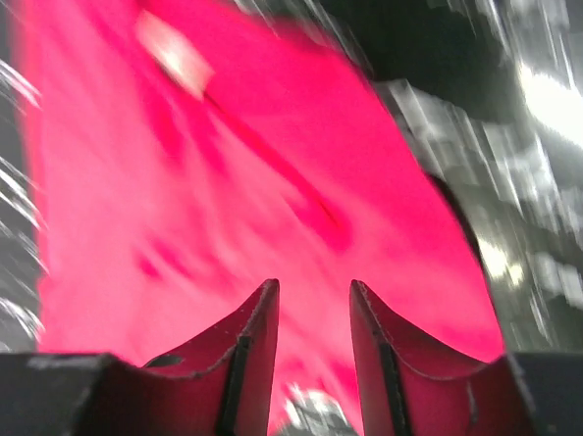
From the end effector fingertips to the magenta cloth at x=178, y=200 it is 165 millimetres.
